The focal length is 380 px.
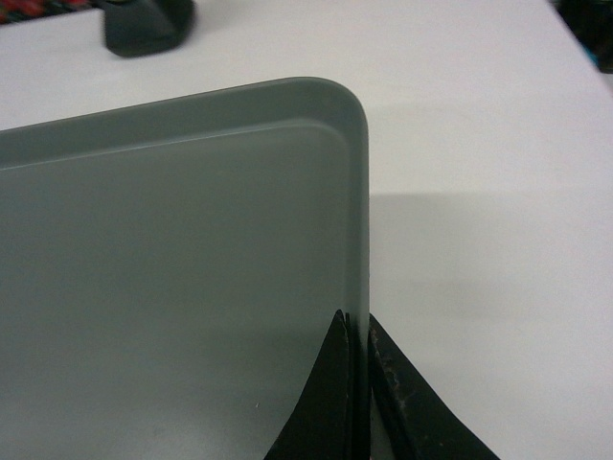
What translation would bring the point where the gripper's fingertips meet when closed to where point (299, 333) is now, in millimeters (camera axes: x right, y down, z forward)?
(-13, 6, 13)

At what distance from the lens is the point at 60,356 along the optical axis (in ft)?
0.41

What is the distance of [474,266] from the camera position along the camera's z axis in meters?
0.21

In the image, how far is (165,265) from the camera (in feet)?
0.42

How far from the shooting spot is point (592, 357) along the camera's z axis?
16.9 cm

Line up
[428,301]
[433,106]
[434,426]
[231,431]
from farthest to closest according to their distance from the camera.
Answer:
[433,106], [428,301], [231,431], [434,426]

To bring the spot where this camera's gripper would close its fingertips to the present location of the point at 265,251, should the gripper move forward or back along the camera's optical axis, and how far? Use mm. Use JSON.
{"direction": "forward", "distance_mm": 23}

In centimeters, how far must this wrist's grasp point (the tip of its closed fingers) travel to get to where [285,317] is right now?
2.2

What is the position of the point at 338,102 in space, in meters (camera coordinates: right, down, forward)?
(0.010, -0.051, 0.145)

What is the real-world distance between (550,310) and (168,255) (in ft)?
0.58

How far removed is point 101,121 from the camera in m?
0.17

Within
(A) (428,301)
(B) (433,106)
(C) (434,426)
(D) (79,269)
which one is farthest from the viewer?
(B) (433,106)

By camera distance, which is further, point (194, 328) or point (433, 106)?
point (433, 106)

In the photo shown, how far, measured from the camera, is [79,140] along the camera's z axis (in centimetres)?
18.2

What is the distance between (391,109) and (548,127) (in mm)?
114

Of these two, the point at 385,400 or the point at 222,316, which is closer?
the point at 385,400

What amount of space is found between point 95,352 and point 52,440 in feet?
0.10

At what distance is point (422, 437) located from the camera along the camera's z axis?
63mm

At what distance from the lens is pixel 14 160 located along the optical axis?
7.70 inches

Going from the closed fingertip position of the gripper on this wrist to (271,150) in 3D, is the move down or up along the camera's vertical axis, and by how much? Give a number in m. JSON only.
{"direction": "up", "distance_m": 0.057}

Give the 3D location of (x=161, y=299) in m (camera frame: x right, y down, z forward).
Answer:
(-0.048, 0.020, 0.121)

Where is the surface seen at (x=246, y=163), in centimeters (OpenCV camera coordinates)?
(-2.6, -2.9, 15.1)

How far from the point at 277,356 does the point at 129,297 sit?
5.4cm

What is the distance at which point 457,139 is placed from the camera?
0.27 meters

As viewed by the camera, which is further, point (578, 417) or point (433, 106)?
point (433, 106)

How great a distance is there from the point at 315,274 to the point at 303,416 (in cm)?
6.2
